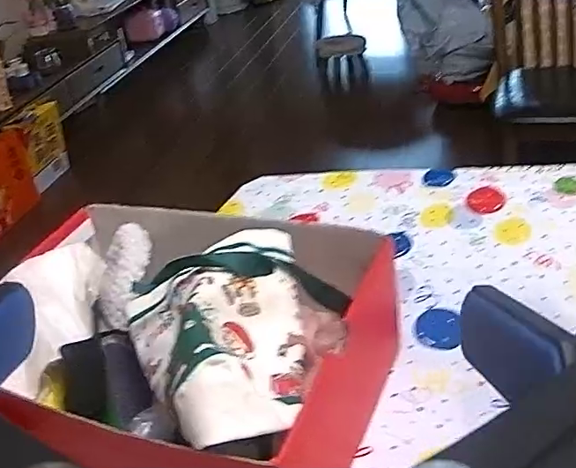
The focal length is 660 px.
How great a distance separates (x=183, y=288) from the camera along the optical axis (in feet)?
1.300

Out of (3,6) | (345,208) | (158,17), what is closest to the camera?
(345,208)

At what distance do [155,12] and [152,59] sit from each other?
35.2cm

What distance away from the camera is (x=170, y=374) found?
331mm

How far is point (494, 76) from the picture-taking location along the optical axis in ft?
6.316

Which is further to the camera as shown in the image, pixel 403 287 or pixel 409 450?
pixel 403 287

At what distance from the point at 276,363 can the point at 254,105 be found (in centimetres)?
272.5

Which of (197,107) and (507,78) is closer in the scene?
(507,78)

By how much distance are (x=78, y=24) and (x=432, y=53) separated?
1760 millimetres

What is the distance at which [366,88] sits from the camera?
9.815 feet

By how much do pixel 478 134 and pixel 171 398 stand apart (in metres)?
2.255

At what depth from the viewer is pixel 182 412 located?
1.005 ft

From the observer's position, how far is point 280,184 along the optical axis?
0.761 m

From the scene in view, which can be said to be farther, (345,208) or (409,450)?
(345,208)

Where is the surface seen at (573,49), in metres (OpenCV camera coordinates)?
(0.834, -0.505, 1.722)

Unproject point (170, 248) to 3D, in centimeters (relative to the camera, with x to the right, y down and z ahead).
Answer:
(-9.6, 1.2, 53.5)

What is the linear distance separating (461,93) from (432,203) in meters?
1.975

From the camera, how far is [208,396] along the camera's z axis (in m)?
0.305

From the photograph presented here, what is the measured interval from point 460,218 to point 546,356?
0.548 m

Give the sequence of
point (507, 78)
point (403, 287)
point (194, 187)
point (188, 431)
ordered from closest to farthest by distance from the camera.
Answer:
point (188, 431) < point (403, 287) < point (507, 78) < point (194, 187)

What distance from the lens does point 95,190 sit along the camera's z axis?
2511mm

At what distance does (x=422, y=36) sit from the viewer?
250.6cm

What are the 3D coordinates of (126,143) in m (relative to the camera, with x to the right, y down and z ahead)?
(-0.723, -0.398, 2.867)
